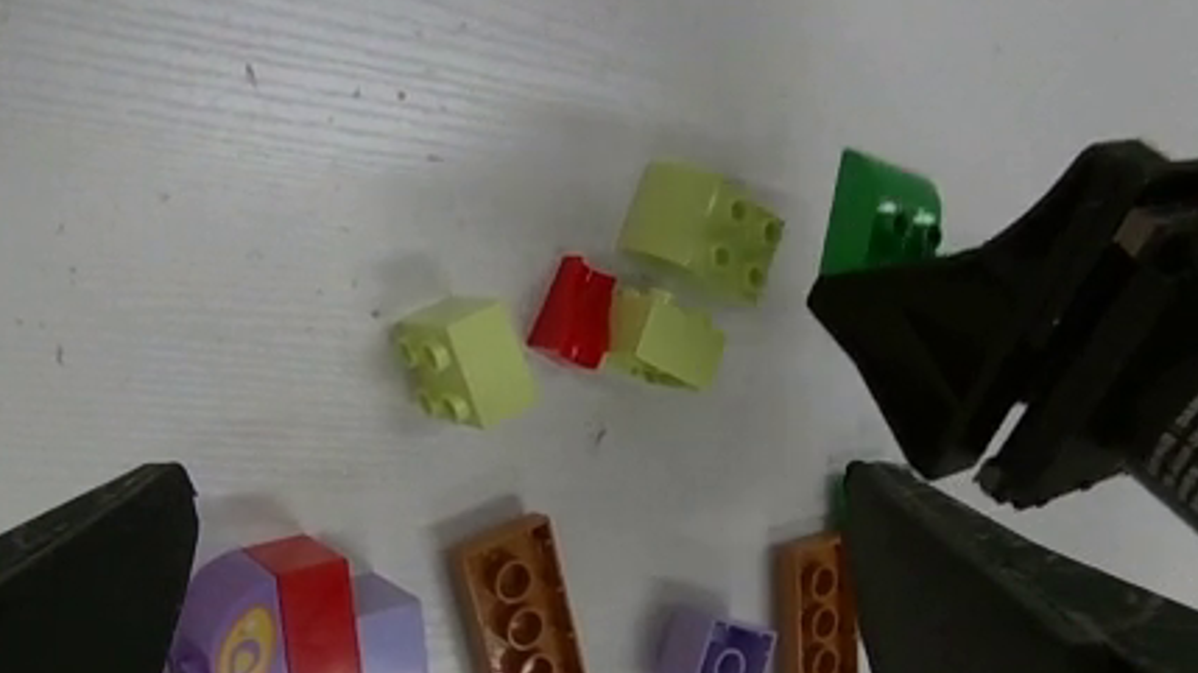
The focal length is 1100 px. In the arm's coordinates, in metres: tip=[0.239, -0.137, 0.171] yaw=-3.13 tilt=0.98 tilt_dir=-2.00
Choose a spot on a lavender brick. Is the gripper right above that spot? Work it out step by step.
Lavender brick: at (713, 660)
Where the gripper would land: (201, 411)
Offset right in the image ≈ 0.164 m
Offset up in the image ≈ -0.092 m
Image right, in the arm's axes = (cos(yaw), sin(yaw)) = (cos(-3.13), sin(-3.13)) = (-1.000, -0.012)
Image up, in the arm's axes = (-sin(yaw), cos(yaw)) = (0.012, -1.000)
Move = offset right × image right + offset up × image up = 0.164 × (-1.000, -0.012) + (-0.092) × (0.012, -1.000) = (-0.165, 0.090) m
Goal = tip + move = (0.239, -0.137) + (-0.165, 0.090) = (0.074, -0.047) m
Distance to move = √((-0.165)² + 0.090²) = 0.188 m
Lined up (within 0.02 m)? 0.188 ≥ 0.02, so no
